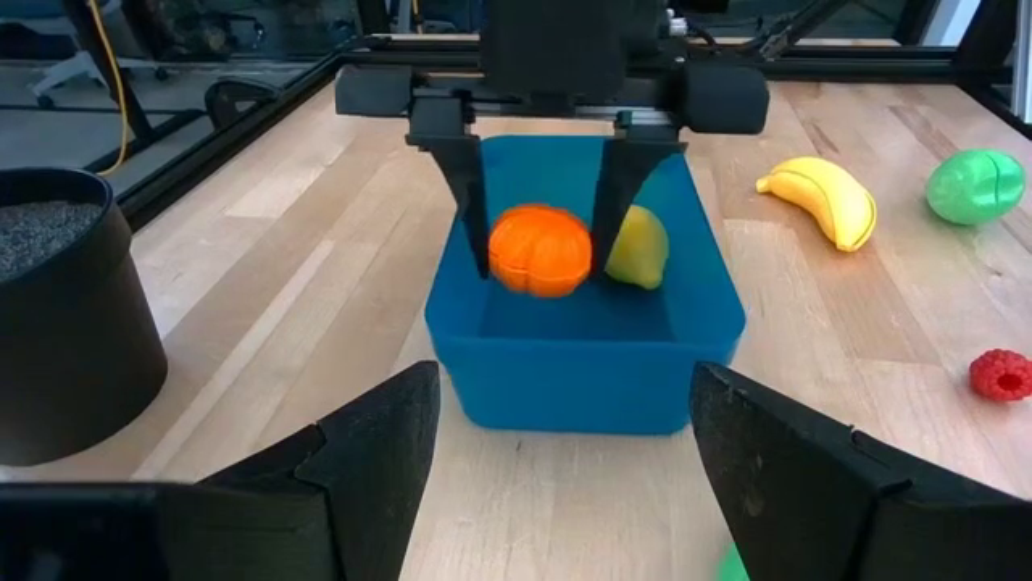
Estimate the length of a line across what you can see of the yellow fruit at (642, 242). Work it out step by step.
True span ~ 4.2 cm
Opposite edges: (631, 283), (652, 212)
Span in the image = sqrt((652 - 631)**2 + (283 - 212)**2) = 74 px
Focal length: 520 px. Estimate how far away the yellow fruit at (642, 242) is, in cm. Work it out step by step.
Depth = focal length * true span / span in the image = 520 * 4.2 / 74 = 29.5 cm
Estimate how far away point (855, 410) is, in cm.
24.4
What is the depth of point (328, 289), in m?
0.328
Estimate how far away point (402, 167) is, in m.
0.457
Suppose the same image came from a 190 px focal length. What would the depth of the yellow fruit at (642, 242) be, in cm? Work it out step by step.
Depth = focal length * true span / span in the image = 190 * 4.2 / 74 = 10.8 cm
